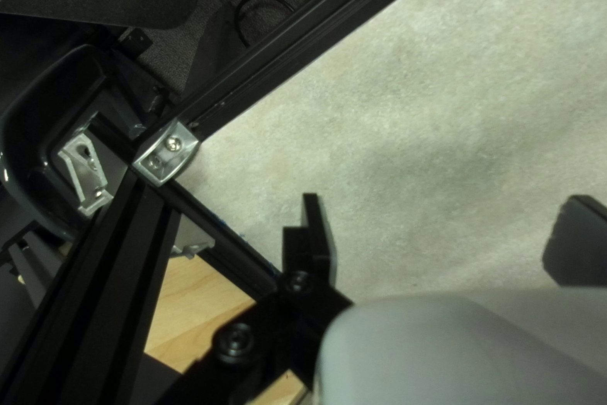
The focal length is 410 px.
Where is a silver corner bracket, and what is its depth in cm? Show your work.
Position in the image: (166, 151)
Endpoints: (143, 175), (188, 130)
Size in the image = sqrt((188 - 143)**2 + (175 - 130)**2) = 64 px
Actual size ~ 3.4 cm
Depth = focal length * actual size / size in the image = 410 * 3.4 / 64 = 21.8 cm
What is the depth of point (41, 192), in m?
0.23
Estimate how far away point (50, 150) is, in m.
0.24
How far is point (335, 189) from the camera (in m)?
0.25
